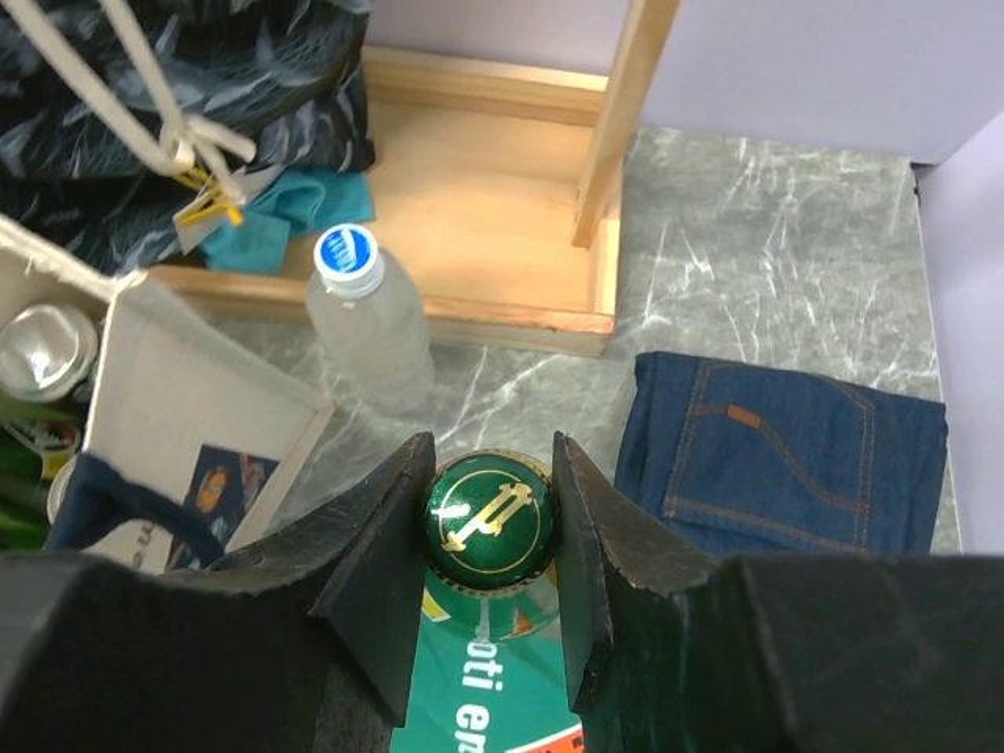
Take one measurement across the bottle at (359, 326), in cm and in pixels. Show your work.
Physical size ≈ 6.2 cm
Edge pixels: (327, 347), (417, 289)
Apparent size = √((417 - 327)² + (347 - 289)²) = 107 px
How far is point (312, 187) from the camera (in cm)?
49.3
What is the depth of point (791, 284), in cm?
53.9
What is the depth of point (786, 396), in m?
0.474
